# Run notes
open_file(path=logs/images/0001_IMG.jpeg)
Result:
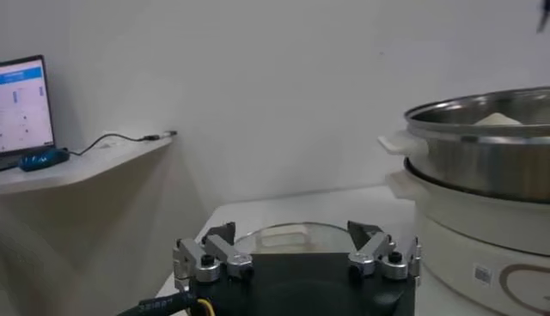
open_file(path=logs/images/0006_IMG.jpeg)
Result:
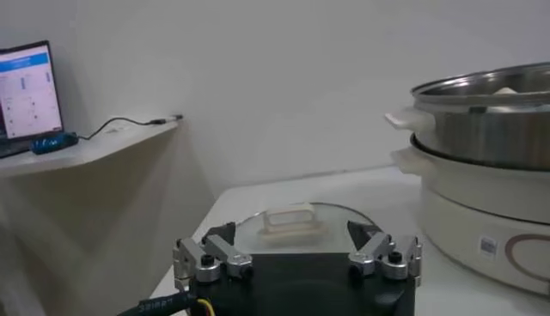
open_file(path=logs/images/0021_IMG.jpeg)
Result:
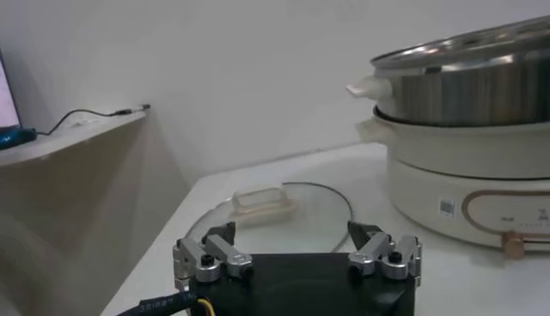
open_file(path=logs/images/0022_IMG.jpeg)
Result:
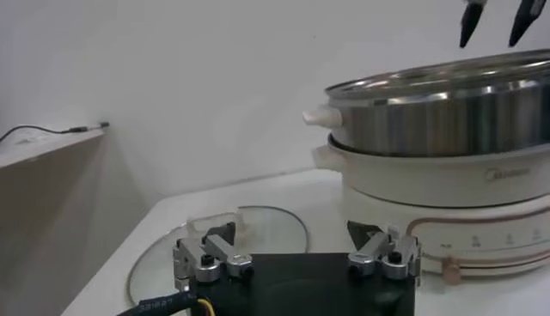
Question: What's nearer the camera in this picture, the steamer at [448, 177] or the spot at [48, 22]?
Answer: the steamer at [448, 177]

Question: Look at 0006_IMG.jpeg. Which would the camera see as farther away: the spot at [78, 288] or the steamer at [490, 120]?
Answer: the spot at [78, 288]

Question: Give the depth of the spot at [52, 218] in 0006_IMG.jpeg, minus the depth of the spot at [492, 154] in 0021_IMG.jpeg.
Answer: 25.3 inches

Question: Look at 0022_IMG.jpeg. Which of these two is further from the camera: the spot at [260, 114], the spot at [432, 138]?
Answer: the spot at [260, 114]

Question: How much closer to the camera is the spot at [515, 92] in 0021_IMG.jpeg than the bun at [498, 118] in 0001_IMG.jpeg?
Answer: 6.2 inches

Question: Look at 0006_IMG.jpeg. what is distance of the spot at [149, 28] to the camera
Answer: around 27.7 inches

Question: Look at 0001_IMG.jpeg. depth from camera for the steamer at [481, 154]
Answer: around 10.9 inches

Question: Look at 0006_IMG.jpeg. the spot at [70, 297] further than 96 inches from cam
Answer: no

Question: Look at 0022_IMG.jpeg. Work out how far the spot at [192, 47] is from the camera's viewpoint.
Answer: around 26.1 inches

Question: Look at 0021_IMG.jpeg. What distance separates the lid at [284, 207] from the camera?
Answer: around 18.1 inches

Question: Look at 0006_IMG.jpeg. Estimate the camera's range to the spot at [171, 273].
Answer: around 18.4 inches

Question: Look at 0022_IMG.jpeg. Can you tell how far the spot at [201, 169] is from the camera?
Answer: around 29.5 inches

